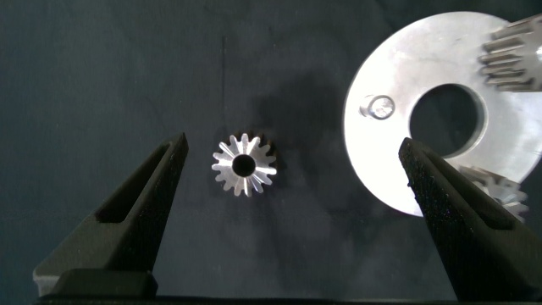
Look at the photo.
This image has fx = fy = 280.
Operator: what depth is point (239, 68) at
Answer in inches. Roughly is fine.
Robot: 7 inches
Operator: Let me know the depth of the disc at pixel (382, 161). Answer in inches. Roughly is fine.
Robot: 7 inches
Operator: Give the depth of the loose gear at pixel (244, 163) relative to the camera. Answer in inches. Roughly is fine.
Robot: 7 inches
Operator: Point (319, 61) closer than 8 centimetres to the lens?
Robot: no
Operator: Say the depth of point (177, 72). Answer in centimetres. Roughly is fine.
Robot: 19 centimetres
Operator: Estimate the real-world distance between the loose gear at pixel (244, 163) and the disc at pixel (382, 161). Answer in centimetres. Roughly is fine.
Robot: 9 centimetres
